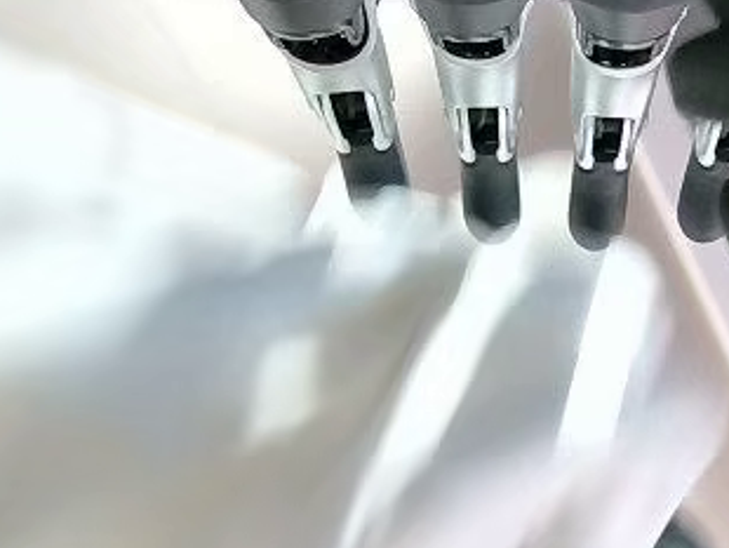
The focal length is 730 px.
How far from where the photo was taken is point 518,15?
0.442ft

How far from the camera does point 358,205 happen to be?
18.7 centimetres

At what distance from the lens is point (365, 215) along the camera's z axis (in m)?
0.188

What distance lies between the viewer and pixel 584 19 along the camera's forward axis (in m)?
0.131

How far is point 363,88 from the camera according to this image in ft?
0.504

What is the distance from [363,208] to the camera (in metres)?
0.187

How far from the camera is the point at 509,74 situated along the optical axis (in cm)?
15.4

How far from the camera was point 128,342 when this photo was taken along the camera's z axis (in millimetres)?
187
